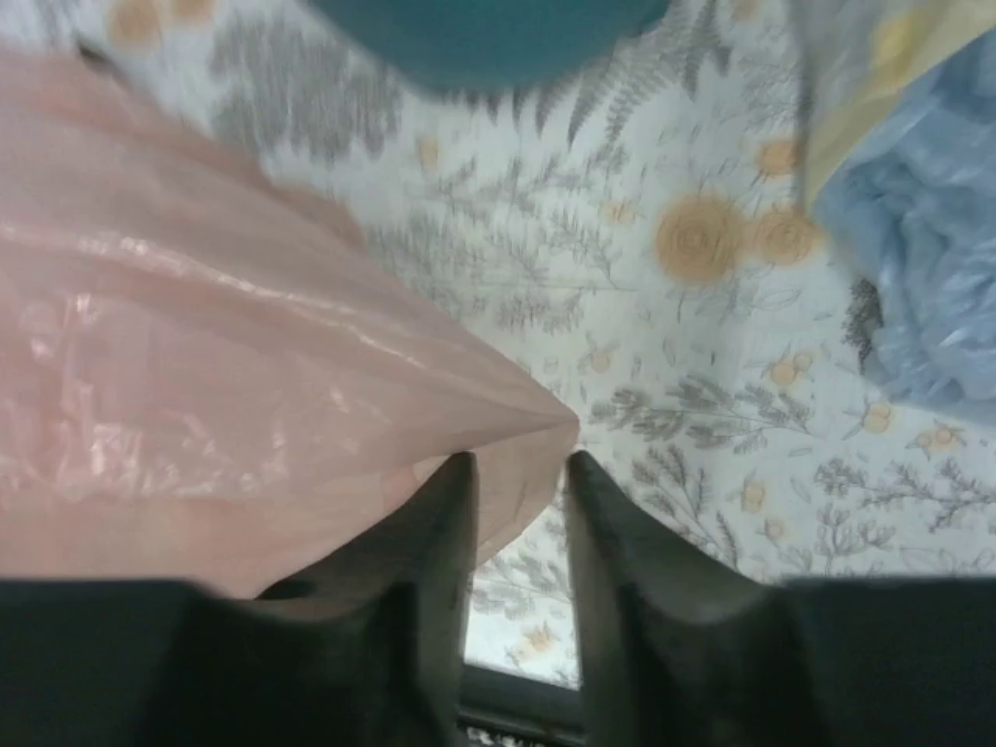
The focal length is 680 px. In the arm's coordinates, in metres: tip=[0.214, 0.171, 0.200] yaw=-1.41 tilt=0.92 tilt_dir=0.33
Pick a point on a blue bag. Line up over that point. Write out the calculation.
Blue bag: at (993, 265)
Spot straight below the gripper: (609, 427)
Offset right in the picture ≈ 0.139 m
Offset up in the picture ≈ 0.057 m
Picture right, in the arm's axes = (cos(yaw), sin(yaw)) = (cos(-1.41), sin(-1.41)) = (0.160, -0.987)
Picture up, in the arm's axes = (-sin(yaw), cos(yaw)) = (0.987, 0.160)
Move = offset right * picture right + offset up * picture up = 0.139 * (0.160, -0.987) + 0.057 * (0.987, 0.160) = (0.078, -0.128) m
Goal = tip + move = (0.214, 0.171) + (0.078, -0.128) = (0.292, 0.043) m
Distance to move = sqrt(0.078^2 + (-0.128)^2) = 0.150 m
Already lined up (within 0.02 m)? 0.150 >= 0.02, so no
